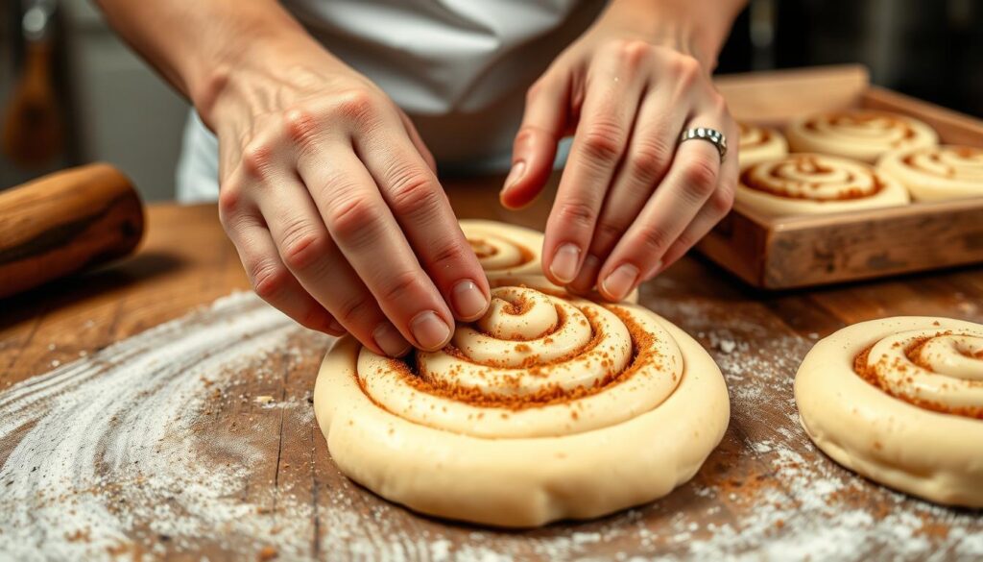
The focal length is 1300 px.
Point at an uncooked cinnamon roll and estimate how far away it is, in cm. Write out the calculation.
Location: (527, 413)
Edge pixels: (321, 426), (728, 399)
Size in pixels = √((728 − 321)² + (426 − 399)²) = 408 px
Real size ≈ 15.5 cm
Distance = focal length × real size ÷ size in pixels = 1300 × 15.5 ÷ 408 = 49.4 cm
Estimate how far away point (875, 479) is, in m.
0.491
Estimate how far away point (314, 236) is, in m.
0.496
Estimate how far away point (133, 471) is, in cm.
51.1
